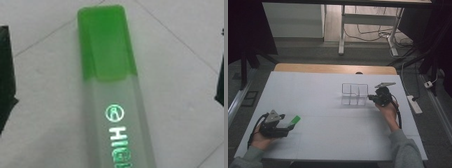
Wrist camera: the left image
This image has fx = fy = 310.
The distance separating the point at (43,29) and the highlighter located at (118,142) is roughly 7.6 cm.
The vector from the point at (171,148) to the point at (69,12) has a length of 8.9 cm.
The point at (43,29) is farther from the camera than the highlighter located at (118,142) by 3.9 cm.
